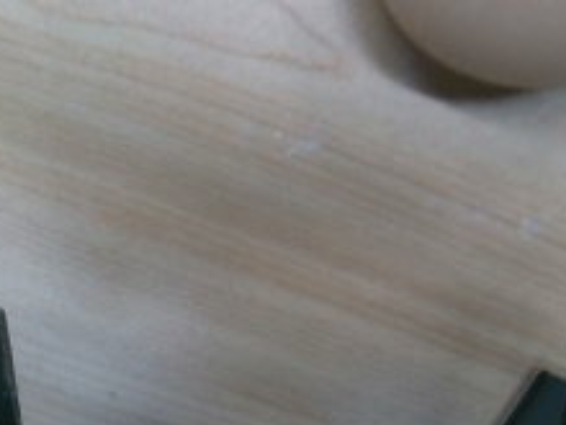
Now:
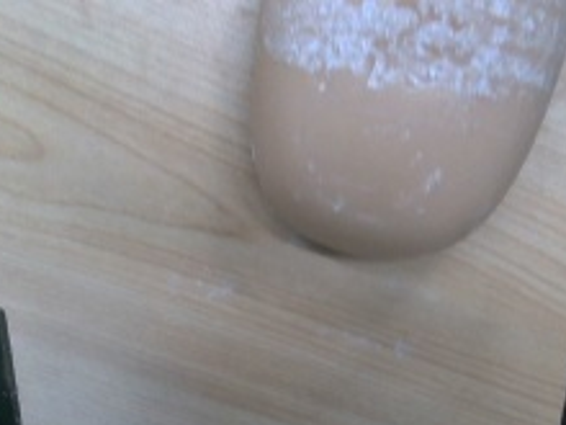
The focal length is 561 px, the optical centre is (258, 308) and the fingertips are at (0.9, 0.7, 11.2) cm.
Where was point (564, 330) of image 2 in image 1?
out of view
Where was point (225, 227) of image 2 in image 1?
[314, 58]
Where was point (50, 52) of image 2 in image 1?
out of view
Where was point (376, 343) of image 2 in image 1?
[497, 221]
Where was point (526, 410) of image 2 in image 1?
out of view
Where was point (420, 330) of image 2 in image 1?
[554, 205]
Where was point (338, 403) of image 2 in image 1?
[442, 297]
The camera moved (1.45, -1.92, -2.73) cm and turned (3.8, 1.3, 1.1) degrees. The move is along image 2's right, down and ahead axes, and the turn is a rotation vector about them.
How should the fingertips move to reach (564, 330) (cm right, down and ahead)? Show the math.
In image 1: out of view, so can't triangulate
Estimated depth ≈ 13.7 cm
Right of the camera = (x - centre x) · depth / focal length = (564 - 258) · 13.7 / 561 = 7.5 cm
Down from the camera = (y - centre y) · depth / focal length = (330 - 308) · 13.7 / 561 = 0.5 cm
Offset = (right, down, depth) - fingertips = (7.5, 0.5, 13.7) - (0.9, 0.7, 11.2) = (6.6, -0.2, 2.5) cm
Between the fingers? no
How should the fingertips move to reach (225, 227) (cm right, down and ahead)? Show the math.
In image 1: (314, 58)
Lens distortion: small
Without the rotation = (314, 58) rotated by (-3.8, -1.3, -1.1) degrees = (296, 101)
Disparity in y = 101 - 227 = -126 px
Pixels from centre = 101 - 308 = -207 px
Depth = (focal length · move down - pixels from centre · move ahead) / disparity = (561 · (-1.92) - (-207) · (-2.73)) / (-126) = (-1077.12 - 565.11) / (-126) = -1642.23 / (-126) = 13.0 cm
Right of the camera = (x - centre x) · depth / focal length = (225 - 258) · 13.0 / 561 = -0.8 cm
Down from the camera = (y - centre y) · depth / focal length = (227 - 308) · 13.0 / 561 = -1.9 cm
Offset = (right, down, depth) - fingertips = (-0.8, -1.9, 13.0) - (0.9, 0.7, 11.2) = (-1.7, -2.6, 1.8) cm
Between the fingers? no
